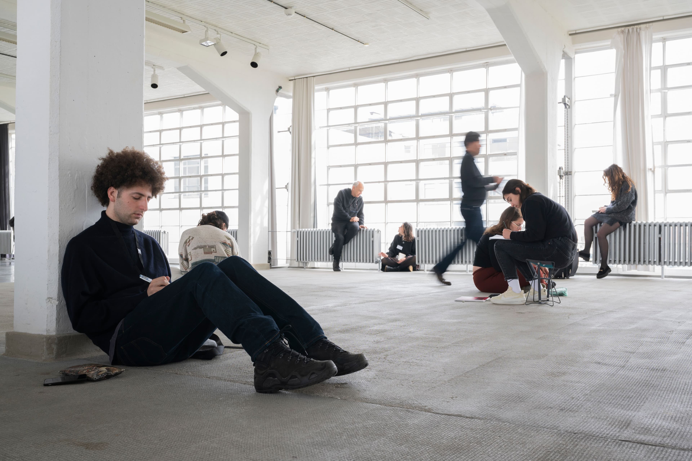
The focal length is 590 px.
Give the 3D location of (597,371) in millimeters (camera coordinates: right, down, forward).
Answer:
(973, 545, 2279)

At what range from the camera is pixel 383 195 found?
1265cm

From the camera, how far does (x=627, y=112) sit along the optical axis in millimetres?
9852

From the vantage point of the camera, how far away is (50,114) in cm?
255

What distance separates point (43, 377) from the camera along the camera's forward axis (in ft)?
7.40

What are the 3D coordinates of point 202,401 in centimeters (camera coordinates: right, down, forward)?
(-46, 55, 189)

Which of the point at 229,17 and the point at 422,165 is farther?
the point at 422,165

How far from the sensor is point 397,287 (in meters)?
6.79

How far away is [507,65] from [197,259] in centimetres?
906

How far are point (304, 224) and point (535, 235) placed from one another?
28.4 ft

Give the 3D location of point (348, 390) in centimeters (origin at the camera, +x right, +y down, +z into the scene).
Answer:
(1, 55, 204)

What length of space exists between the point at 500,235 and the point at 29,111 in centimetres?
384

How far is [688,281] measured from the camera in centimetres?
817

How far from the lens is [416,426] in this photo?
5.31 feet

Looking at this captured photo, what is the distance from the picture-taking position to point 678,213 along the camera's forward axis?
394 inches

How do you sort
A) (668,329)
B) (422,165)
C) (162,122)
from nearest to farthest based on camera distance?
1. (668,329)
2. (422,165)
3. (162,122)

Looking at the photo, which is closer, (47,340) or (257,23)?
(47,340)

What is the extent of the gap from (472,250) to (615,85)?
370cm

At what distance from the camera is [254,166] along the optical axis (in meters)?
12.5

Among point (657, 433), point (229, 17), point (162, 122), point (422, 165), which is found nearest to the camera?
point (657, 433)

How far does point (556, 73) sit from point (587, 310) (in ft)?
21.1

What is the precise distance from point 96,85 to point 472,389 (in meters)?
2.12

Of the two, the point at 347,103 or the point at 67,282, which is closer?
the point at 67,282
